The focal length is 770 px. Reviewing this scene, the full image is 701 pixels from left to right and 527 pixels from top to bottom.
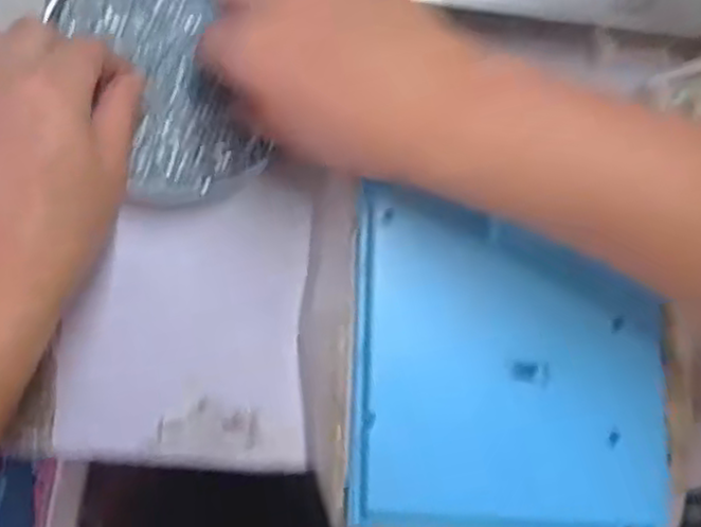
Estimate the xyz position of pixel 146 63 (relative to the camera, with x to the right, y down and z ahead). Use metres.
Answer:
(-0.103, -0.100, 0.366)

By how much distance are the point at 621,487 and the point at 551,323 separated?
0.224 feet

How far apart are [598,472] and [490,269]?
0.09 meters

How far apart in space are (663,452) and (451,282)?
109 millimetres

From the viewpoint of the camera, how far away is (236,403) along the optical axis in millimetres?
380

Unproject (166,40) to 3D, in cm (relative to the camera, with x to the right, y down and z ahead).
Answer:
(-9.3, -11.2, 36.7)

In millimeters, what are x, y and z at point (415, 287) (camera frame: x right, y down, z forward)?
(26, 8, 336)

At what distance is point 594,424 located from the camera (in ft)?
1.12

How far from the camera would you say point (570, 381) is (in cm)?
34.0

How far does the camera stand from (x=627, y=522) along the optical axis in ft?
1.14

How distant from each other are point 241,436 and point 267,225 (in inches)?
3.90

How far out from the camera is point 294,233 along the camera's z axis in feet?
1.25

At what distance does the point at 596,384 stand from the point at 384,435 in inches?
3.54

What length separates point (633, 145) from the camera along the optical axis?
0.27 metres

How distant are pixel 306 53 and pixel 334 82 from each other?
0.01m

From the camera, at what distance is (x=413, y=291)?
0.34 meters

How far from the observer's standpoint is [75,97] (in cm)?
28.9

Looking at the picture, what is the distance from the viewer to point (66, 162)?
0.28 metres
